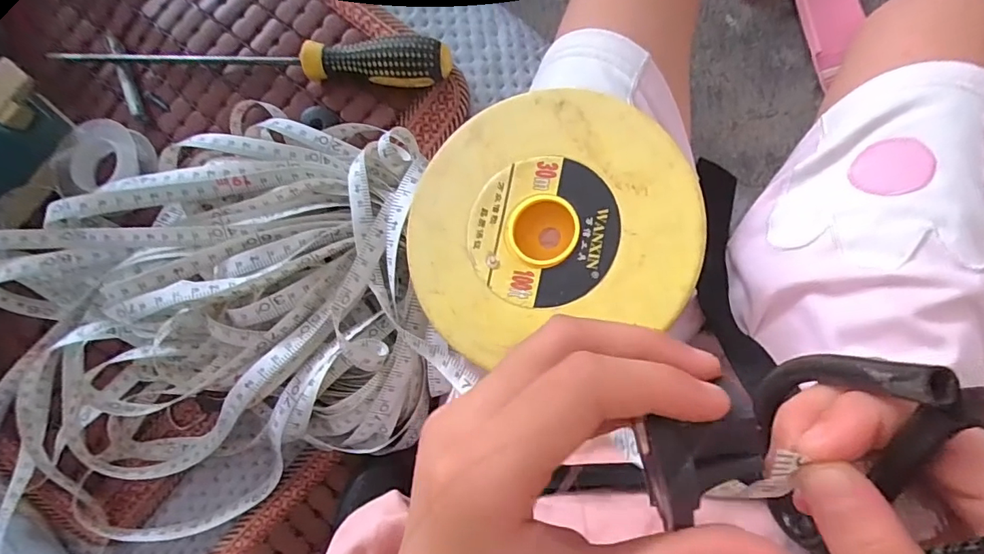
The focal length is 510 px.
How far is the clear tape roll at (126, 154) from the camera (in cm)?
36.0
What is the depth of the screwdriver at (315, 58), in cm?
35.6
